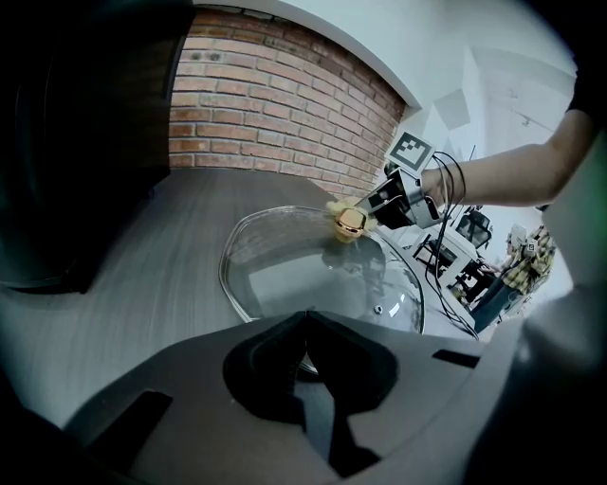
Q: I want the depth gap: how far behind the point at 409,145 is the point at 327,134? Answer in centimetres. A rough figure will do.
A: 44 centimeters
Q: Camera distance of the point at 361,113? Answer in centimetres. A rough figure will do.
A: 58 centimeters
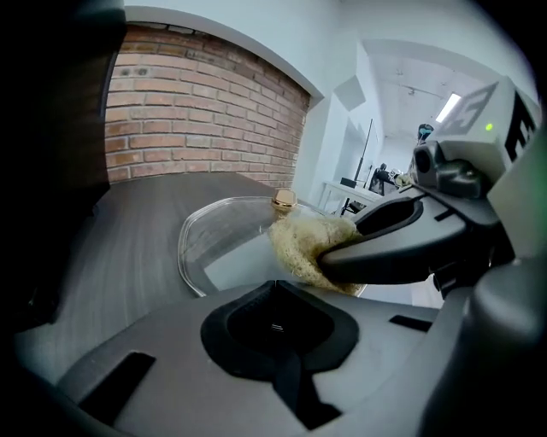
Q: I want the depth gap: how far behind the point at 167,286 is the point at 197,134? Answer in centimetres. A rough figure will do.
A: 38 centimeters
Q: Camera distance of the point at 232,229? Answer in centimetres. A rough figure will do.
A: 21 centimeters
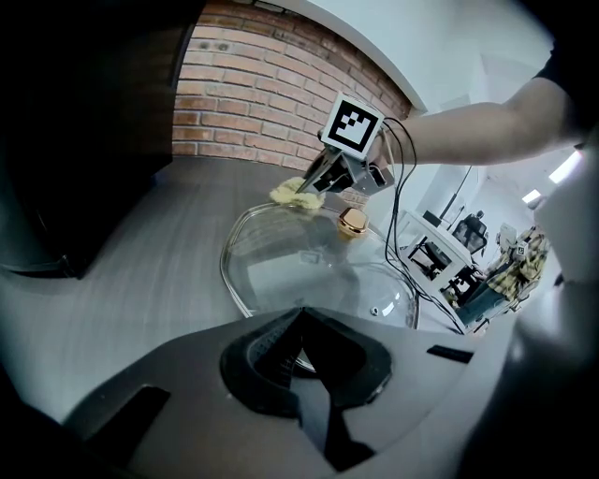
Q: I want the depth gap: how far behind the point at 177,233 is the point at 330,240? Answer in centimetres. A rough figure will do.
A: 9 centimeters
Q: Camera distance of the point at 179,314? Answer in centimetres. A rough figure will do.
A: 9 centimeters
